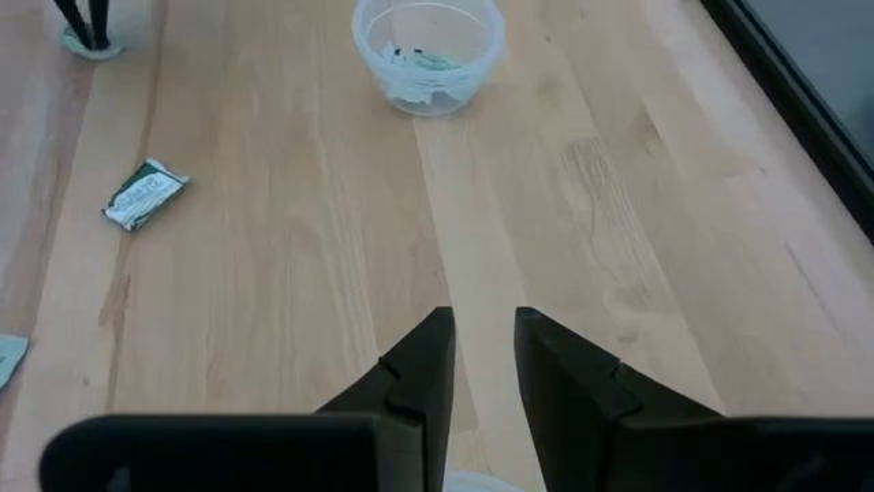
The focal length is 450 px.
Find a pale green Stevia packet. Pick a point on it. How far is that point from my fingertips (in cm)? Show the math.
Where the fingertips would meet: pixel (483, 324), depth ≈ 10.9 cm
Pale green Stevia packet: pixel (153, 185), depth ≈ 28.7 cm
Ahead = object depth − fingertip depth = 28.7 − 10.9 = 17.8 cm
Right of the fingertips ≈ -19.8 cm
Down from the fingertips ≈ -6.0 cm
Straight-line distance = √(ahead² + right² + down²) = √(17.8² + (-19.8)² + (-6.0)²) = 27.3 cm
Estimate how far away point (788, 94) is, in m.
0.362
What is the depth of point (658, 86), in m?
0.373
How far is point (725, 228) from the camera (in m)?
0.311
